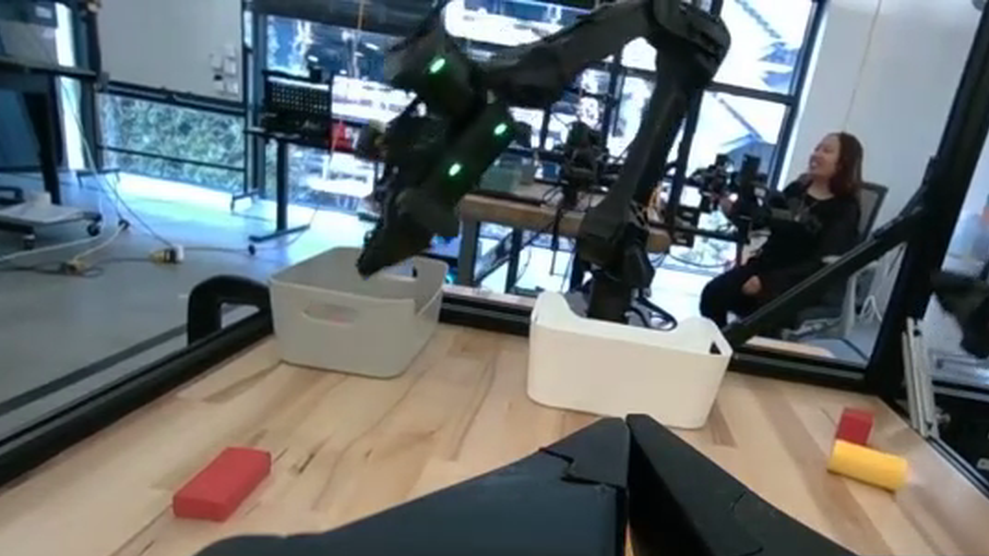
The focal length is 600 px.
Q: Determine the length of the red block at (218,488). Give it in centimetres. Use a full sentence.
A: The longest side of the red block at (218,488) is approximately 6.1 centimetres.
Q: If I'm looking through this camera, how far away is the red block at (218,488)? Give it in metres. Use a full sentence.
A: The distance from the camera to the red block at (218,488) is 0.372 metres.
